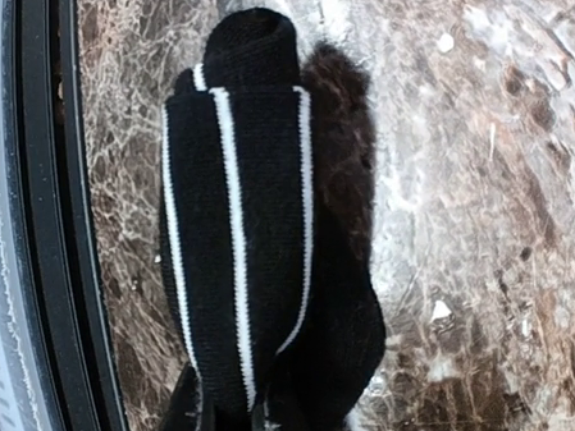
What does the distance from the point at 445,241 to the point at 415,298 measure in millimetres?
12

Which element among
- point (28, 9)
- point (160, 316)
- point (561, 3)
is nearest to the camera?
point (561, 3)

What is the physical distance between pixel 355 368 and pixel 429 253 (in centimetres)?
2.6

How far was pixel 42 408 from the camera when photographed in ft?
0.508

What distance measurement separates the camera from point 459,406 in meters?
0.074

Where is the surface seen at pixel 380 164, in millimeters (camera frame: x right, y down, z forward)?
(17, -9, 79)

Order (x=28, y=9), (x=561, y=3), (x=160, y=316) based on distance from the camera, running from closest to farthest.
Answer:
(x=561, y=3) < (x=160, y=316) < (x=28, y=9)

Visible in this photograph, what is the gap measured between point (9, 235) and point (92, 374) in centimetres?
6.9

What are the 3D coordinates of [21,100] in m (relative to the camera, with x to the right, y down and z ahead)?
(-0.102, -0.046, 0.145)

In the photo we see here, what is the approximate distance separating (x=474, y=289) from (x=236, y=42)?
0.191 feet

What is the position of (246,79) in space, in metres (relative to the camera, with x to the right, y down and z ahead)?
(-0.006, -0.021, 0.066)

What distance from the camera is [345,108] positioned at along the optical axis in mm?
81

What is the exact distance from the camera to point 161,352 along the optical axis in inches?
4.48

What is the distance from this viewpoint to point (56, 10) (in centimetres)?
13.2

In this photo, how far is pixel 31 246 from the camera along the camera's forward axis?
148 millimetres

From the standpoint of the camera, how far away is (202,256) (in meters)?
0.068

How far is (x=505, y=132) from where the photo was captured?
67 millimetres

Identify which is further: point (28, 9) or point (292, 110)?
point (28, 9)

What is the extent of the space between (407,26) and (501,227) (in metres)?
0.039

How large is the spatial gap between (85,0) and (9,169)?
76 mm

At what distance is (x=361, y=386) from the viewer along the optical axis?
82 mm

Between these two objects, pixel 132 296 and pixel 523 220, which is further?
pixel 132 296
